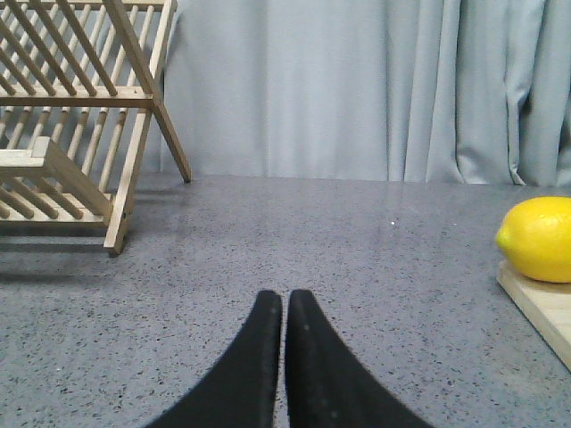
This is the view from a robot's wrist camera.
Q1. How far back from the lens is the point at [431, 137]? Roughly is fine.
A1. 674 mm

Q2. What's the depth to the point at [531, 225]? Roughly is fine.
A2. 320 mm

Q3. What is the depth value of the point at [500, 96]? Roughly is fine.
A3. 638 mm

Q4. Is the point at [365, 312] or the point at [469, 69] the nearer one?
A4. The point at [365, 312]

Q5. Which of the two, the point at [370, 363] or the point at [295, 278], is further from the camera?
A5. The point at [295, 278]

Q6. The point at [469, 69] is how far from the point at [370, 363]? Roughly is fine.
A6. 520 mm

